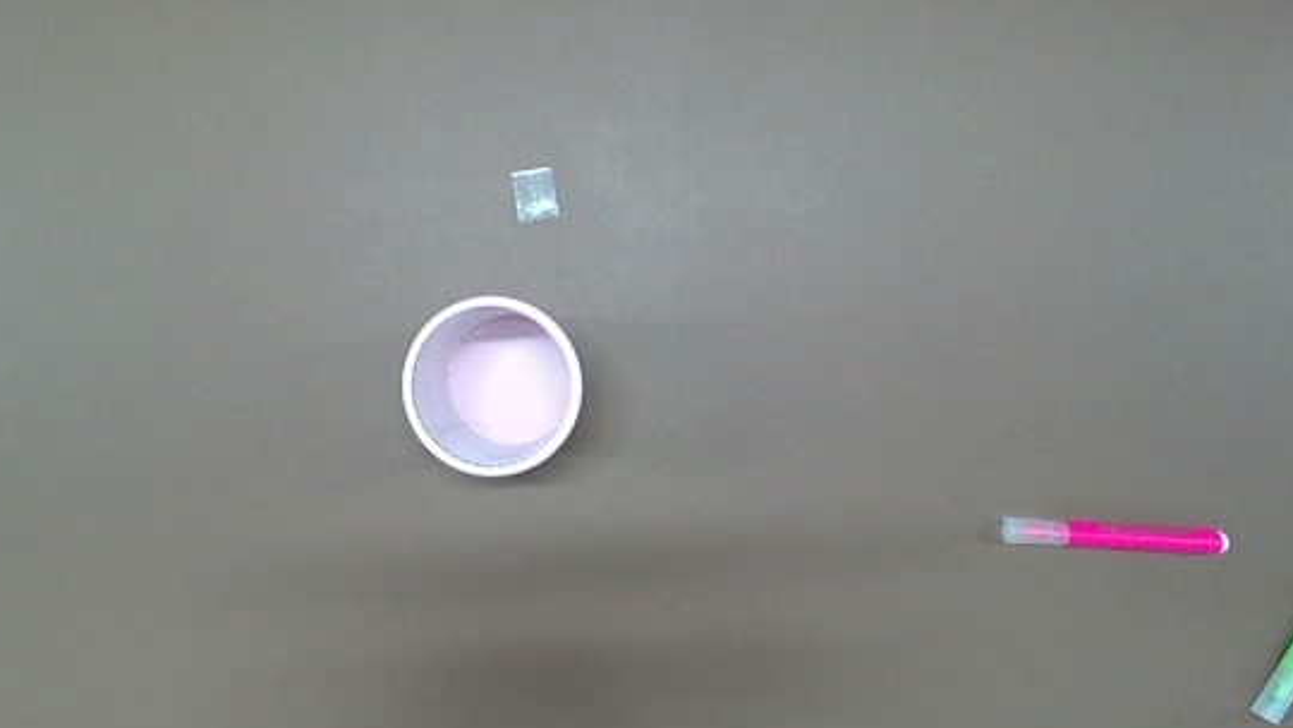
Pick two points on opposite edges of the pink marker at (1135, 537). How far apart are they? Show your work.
True span ~ 13.5 cm
Edge pixels: (1001, 530), (1228, 542)
Apparent span = sqrt((1228 - 1001)**2 + (542 - 530)**2) = 227 px
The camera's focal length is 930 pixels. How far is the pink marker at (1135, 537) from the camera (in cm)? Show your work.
Distance from the camera = focal length * true span / apparent span = 930 * 13.5 / 227 = 55.3 cm
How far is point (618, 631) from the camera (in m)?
0.570
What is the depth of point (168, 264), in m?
0.557
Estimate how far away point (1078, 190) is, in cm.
53.5
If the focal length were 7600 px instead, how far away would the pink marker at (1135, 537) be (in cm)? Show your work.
Distance from the camera = focal length * true span / apparent span = 7600 * 13.5 / 227 = 452.0 cm
